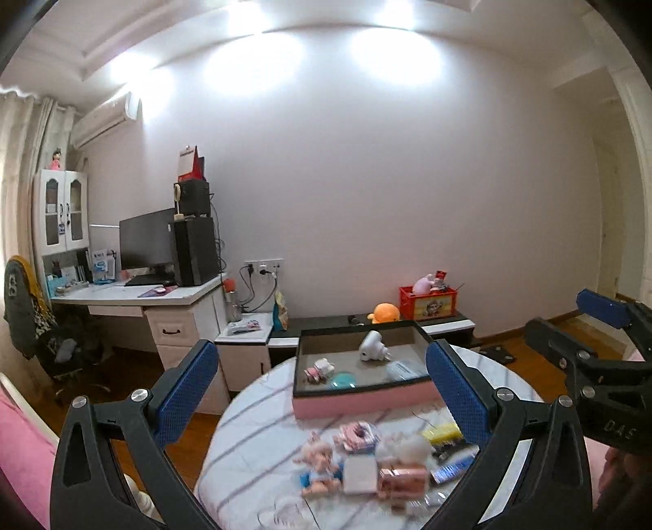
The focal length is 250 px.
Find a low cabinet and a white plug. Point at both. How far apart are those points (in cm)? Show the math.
Low cabinet: pixel (444, 322), depth: about 131.0 cm
White plug: pixel (372, 347), depth: about 49.6 cm
Gap in the image plane: about 63.5 cm
Depth gap = 131.0 - 49.6 = 81.4 cm
Total distance = sqrt(gap in the image plane^2 + depth gap^2) = sqrt(63.5^2 + 81.4^2) = 103.2 cm
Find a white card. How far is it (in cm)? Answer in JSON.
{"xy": [359, 479], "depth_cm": 20.8}
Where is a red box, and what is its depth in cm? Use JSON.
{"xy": [428, 304], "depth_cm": 136.8}
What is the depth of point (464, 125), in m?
1.373
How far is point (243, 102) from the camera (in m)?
1.361
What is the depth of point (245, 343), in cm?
122.7
